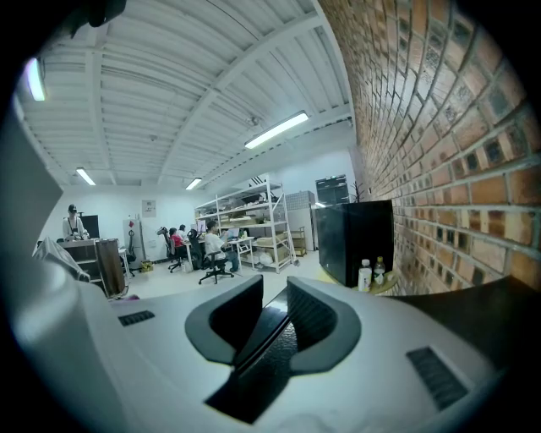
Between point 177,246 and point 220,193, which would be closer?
point 177,246

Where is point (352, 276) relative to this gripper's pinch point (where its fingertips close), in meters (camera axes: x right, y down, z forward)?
(0.452, 0.297, 0.488)

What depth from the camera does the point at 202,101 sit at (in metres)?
1.23

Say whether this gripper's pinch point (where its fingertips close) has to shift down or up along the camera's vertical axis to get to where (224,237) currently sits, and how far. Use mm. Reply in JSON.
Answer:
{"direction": "down", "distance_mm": 462}

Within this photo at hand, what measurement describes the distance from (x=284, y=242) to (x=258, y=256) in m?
0.69

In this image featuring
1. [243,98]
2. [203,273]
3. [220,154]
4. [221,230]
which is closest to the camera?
[243,98]

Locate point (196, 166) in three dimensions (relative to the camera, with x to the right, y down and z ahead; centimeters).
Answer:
(-233.0, -145.2, 348.9)

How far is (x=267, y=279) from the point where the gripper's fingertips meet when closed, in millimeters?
2515

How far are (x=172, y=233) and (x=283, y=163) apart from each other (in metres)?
3.67

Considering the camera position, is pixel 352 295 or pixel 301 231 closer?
pixel 352 295

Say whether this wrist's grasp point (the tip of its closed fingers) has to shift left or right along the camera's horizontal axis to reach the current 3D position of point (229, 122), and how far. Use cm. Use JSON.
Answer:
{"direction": "left", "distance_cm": 76.5}

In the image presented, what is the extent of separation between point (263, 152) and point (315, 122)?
1.63m

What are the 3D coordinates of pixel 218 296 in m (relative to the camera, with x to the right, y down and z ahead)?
(-0.030, 0.047, 0.061)

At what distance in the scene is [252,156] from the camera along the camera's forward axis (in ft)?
10.92

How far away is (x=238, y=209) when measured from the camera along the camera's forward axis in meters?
3.08

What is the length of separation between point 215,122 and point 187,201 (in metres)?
3.33

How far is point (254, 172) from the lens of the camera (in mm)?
3508

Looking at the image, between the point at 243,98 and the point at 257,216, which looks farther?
the point at 257,216

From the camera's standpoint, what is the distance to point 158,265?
10.028 ft

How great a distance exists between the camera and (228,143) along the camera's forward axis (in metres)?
2.68

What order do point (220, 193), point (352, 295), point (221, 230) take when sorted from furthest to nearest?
point (220, 193) > point (221, 230) > point (352, 295)

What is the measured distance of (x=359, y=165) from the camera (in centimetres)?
238.9

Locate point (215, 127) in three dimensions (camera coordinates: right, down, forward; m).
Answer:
(-1.060, -1.633, 2.046)

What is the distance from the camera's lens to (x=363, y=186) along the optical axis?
2.45 m

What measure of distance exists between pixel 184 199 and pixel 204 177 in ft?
3.55

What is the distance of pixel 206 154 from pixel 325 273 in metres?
3.56

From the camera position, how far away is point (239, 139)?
2.59m
